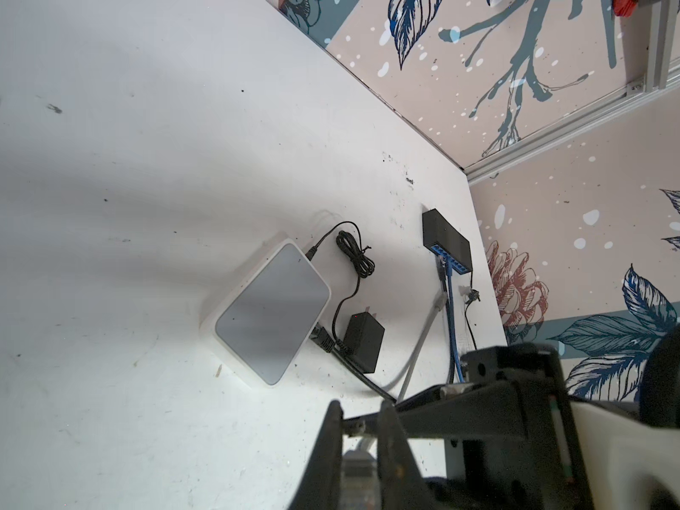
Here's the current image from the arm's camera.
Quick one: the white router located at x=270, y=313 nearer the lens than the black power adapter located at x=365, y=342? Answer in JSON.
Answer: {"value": true}
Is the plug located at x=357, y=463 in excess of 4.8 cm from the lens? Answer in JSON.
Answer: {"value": true}
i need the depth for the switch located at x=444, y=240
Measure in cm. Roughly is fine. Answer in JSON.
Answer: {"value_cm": 51}
